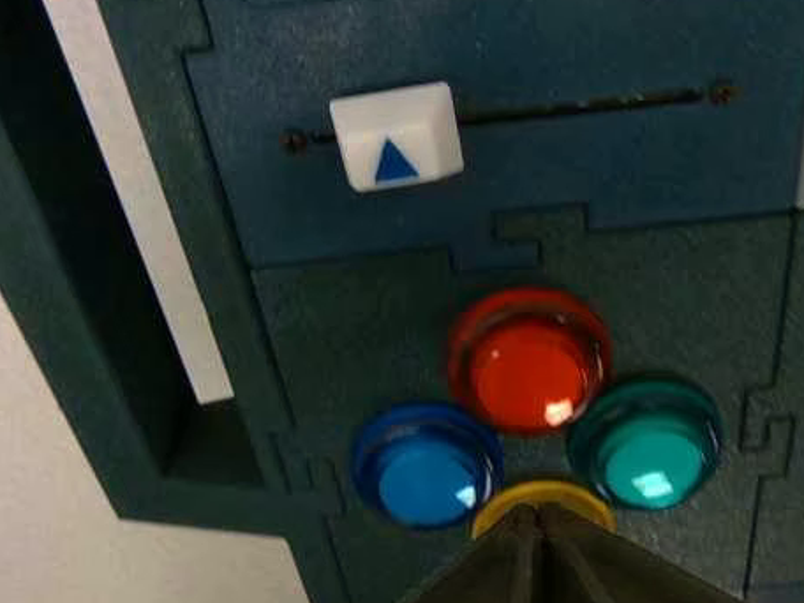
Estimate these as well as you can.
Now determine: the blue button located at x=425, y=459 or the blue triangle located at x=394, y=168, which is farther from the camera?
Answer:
The blue button
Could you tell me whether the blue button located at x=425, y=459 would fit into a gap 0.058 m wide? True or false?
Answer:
True
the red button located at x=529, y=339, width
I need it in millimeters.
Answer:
Approximately 31 mm
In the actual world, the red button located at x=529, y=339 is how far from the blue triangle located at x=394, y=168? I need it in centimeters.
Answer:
Approximately 4.2 cm
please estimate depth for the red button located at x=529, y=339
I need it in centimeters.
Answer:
Approximately 14.3 cm
